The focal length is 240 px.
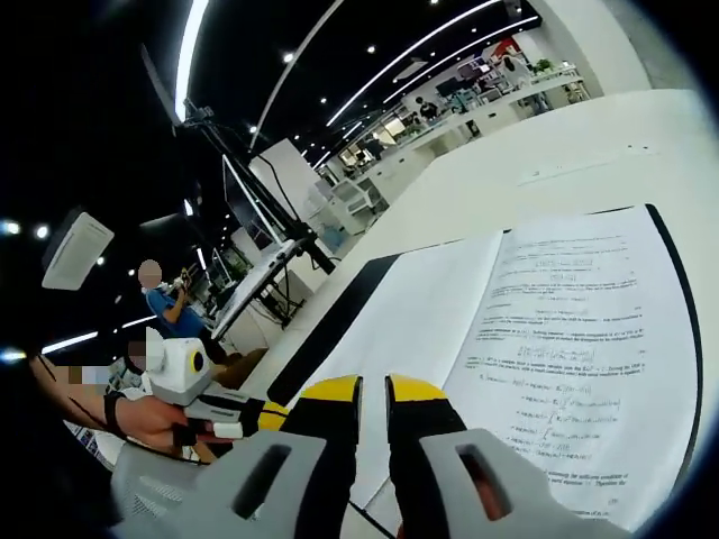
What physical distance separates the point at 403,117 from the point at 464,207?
5.635 metres

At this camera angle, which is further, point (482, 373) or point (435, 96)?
point (435, 96)

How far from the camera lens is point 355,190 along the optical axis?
10.070ft

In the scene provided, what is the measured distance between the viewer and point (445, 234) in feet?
1.175

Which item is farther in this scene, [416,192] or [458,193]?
[416,192]

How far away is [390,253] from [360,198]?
9.363ft

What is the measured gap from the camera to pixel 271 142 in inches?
164.77

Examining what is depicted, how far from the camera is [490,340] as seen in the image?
158mm

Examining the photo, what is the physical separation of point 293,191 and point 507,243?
14.640 ft

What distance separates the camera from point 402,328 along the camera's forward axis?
0.812ft

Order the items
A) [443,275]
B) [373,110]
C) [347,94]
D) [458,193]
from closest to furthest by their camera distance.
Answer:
[443,275] < [458,193] < [347,94] < [373,110]

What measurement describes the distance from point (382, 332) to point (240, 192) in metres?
0.410

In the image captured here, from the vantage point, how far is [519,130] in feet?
1.762

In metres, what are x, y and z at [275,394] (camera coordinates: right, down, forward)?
(-0.142, 0.183, 0.309)

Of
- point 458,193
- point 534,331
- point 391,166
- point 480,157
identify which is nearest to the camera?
point 534,331

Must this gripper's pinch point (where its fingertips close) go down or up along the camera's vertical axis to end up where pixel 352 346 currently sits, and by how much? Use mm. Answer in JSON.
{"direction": "down", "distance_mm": 27}

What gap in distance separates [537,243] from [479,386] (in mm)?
153

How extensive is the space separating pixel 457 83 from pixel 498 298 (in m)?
5.788

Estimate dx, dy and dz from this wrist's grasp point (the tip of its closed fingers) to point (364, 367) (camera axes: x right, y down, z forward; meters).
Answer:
(-0.008, 0.036, 0.112)

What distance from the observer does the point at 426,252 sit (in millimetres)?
351

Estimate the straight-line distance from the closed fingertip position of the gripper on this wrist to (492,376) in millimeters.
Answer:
80

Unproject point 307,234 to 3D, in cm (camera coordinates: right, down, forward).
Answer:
(-16.6, -11.0, 62.2)

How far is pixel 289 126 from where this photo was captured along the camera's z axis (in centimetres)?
407.4

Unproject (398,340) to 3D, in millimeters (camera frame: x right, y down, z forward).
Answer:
(30, 67, 236)

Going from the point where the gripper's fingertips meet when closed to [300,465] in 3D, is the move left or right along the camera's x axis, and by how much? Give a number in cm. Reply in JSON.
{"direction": "left", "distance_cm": 2.0}

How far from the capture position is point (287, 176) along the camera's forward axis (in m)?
4.122

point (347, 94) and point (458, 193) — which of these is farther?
point (347, 94)
